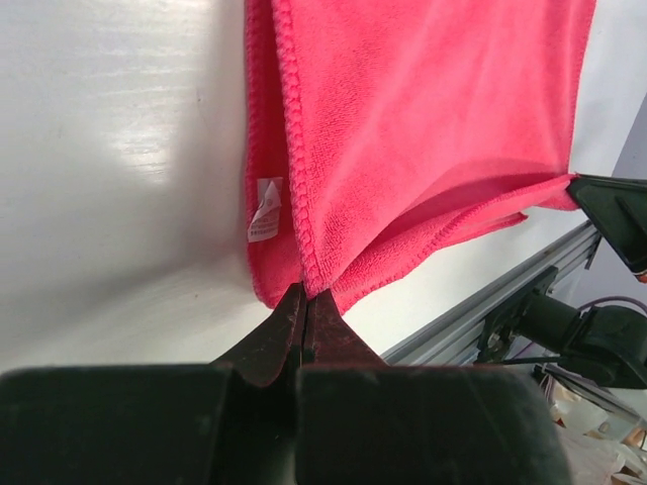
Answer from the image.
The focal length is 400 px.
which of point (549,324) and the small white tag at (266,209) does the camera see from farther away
It's point (549,324).
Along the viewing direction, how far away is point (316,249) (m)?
About 0.148 m from the camera.
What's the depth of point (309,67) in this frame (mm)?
141 mm or so.
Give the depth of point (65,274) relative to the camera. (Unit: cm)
12.3 cm.
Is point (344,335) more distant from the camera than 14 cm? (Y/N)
N
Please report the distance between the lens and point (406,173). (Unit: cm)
Roughly 19.6 cm.
